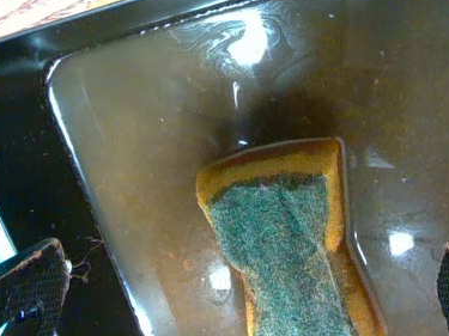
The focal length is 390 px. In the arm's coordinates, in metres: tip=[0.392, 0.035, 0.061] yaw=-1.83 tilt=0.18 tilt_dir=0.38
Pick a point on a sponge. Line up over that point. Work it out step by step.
Sponge: pixel (271, 190)
Where the gripper would land: (261, 201)
Gap right in the picture ~ 0.003 m
Gap up in the picture ~ 0.004 m
Picture right, in the arm's axes = (cos(yaw), sin(yaw)) = (cos(-1.83), sin(-1.83)) = (-0.256, -0.967)
Picture up, in the arm's axes = (-sin(yaw), cos(yaw)) = (0.967, -0.256)
Move = gap right * picture right + gap up * picture up = 0.003 * (-0.256, -0.967) + 0.004 * (0.967, -0.256) = (0.003, -0.004) m
Goal = tip + move = (0.392, 0.035) + (0.003, -0.004) = (0.395, 0.031) m
Length of the move = sqrt(0.003**2 + (-0.004)**2) = 0.005 m
Lined up before the move (within 0.02 m)? 0.005 < 0.02, so yes
